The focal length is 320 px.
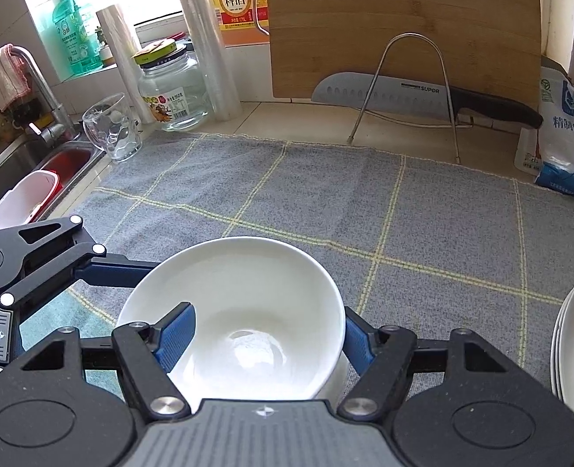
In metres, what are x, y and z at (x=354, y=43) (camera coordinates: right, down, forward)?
(0.086, -0.230, 0.345)

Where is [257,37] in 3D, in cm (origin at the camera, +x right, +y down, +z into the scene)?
(-4.1, -30.7, 44.8)

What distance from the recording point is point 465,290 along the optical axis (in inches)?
9.87

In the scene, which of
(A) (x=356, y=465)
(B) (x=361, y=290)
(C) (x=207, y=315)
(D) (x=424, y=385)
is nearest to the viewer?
(A) (x=356, y=465)

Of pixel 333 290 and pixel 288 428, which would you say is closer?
pixel 288 428

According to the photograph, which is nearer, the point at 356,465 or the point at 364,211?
the point at 356,465

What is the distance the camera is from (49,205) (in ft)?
1.438

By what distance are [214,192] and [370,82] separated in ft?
0.760

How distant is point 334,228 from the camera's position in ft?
1.043

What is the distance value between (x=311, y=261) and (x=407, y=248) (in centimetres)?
17.9

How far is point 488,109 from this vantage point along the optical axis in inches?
12.31

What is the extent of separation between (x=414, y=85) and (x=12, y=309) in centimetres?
41.5

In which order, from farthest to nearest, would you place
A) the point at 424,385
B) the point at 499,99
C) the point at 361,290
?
the point at 499,99 > the point at 361,290 > the point at 424,385

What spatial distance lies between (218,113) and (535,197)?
478 mm

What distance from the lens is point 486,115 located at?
31.9cm

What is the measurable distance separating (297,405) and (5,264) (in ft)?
0.505

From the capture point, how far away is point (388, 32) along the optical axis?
1.062 feet

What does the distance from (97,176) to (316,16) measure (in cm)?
41.6

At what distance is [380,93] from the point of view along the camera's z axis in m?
0.362

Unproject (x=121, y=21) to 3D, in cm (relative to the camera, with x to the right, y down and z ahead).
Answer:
(-27.5, -36.4, 42.0)

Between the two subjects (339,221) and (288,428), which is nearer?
(288,428)

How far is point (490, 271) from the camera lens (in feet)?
0.845

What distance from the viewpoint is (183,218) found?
36.1 cm
